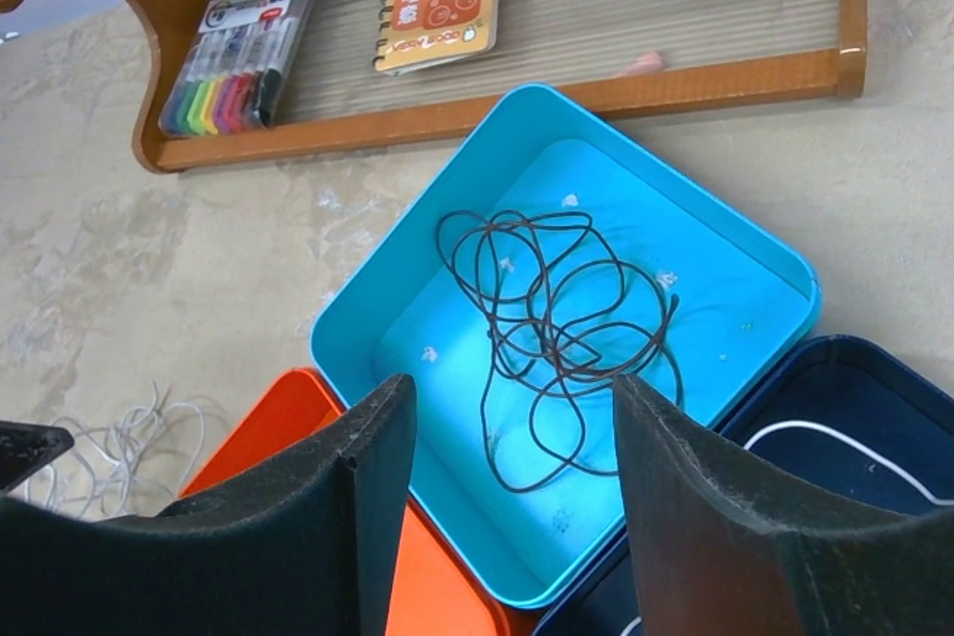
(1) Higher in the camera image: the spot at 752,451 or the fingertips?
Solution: the fingertips
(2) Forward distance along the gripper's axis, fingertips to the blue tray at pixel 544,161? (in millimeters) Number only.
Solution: 218
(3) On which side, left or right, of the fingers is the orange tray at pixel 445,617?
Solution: left
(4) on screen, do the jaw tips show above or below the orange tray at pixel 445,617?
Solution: above
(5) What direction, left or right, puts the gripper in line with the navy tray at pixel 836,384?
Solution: right
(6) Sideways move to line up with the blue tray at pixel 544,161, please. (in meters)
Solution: 0.016 to the right
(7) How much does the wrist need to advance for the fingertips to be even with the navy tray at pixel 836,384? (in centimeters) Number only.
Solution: 6.8
